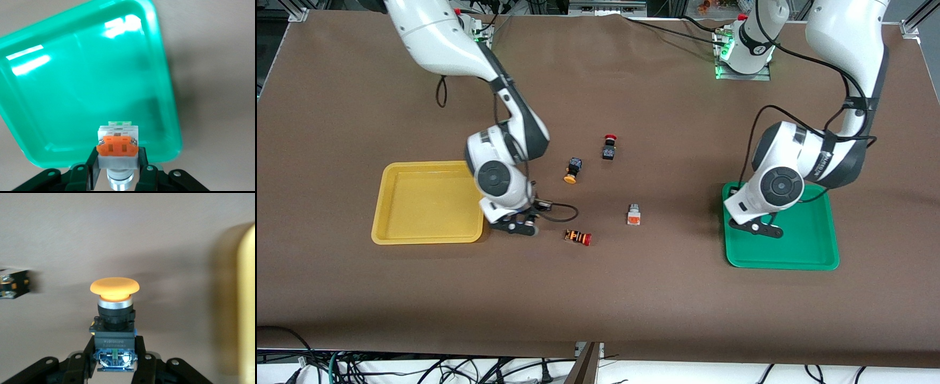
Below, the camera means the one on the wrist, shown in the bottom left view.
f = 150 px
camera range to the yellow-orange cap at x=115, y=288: 11.6 cm
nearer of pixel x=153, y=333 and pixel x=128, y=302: pixel x=128, y=302
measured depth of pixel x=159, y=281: 20.0 cm
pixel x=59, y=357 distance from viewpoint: 22.9 cm
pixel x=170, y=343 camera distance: 22.4 cm
